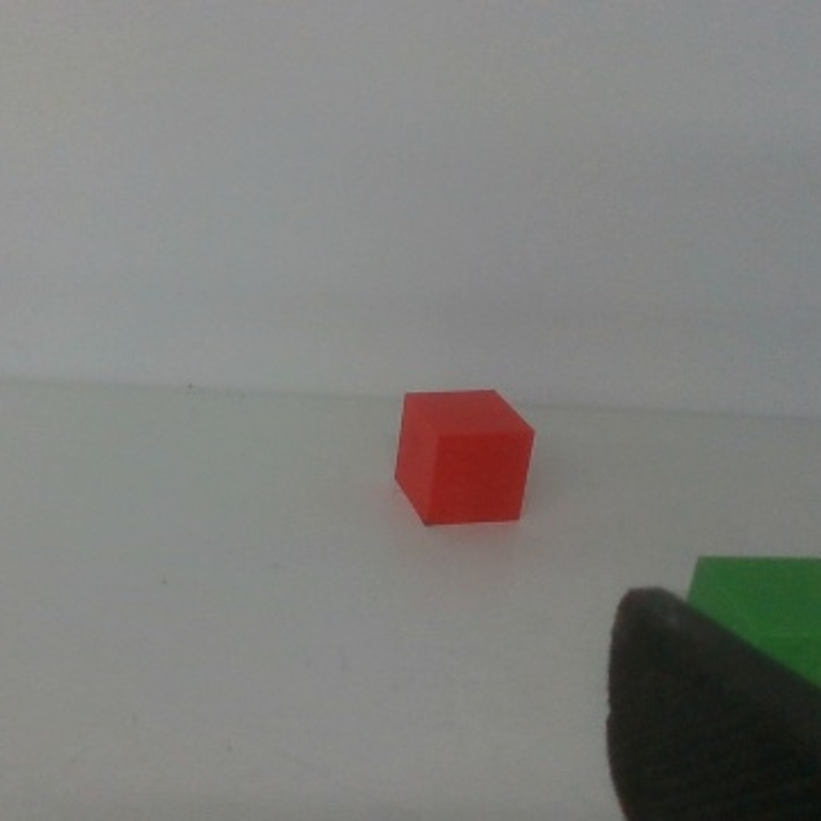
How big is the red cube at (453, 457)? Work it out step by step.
Physical span ≈ 6.9 cm
Edges: (397, 457), (530, 457)
Apparent span = 530 − 397 = 133 px
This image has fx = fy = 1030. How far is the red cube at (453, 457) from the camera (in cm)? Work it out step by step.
Distance = focal length × physical span ÷ apparent span = 1030 × 6.9 ÷ 133 = 53.4 cm
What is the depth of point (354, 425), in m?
0.636
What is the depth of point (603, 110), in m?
0.597
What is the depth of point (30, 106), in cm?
58.6
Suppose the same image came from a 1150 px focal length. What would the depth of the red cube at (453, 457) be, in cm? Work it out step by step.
Distance = focal length × physical span ÷ apparent span = 1150 × 6.9 ÷ 133 = 59.7 cm
